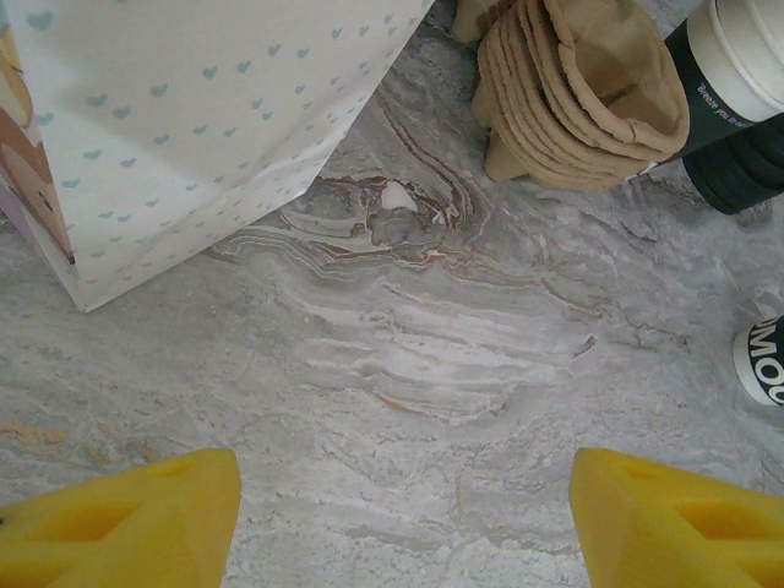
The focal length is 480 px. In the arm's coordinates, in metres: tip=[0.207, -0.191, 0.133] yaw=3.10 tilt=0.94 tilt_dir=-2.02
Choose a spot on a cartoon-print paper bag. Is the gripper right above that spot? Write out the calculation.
Cartoon-print paper bag: at (162, 123)
Going straight down, the gripper lands at: (263, 482)
Gap right in the image ~ -0.055 m
Gap up in the image ~ 0.070 m
Image right, in the arm's axes = (cos(yaw), sin(yaw)) = (cos(3.10), sin(3.10)) = (-0.999, 0.042)
Image up, in the arm's axes = (-sin(yaw), cos(yaw)) = (-0.042, -0.999)
Move = gap right * image right + gap up * image up = -0.055 * (-0.999, 0.042) + 0.070 * (-0.042, -0.999) = (0.052, -0.072) m
New position = tip + move = (0.207, -0.191) + (0.052, -0.072) = (0.259, -0.263) m
Distance to move = sqrt(0.052**2 + (-0.072)**2) = 0.089 m
Lined up (within 0.02 m)? 0.089 >= 0.02, so no
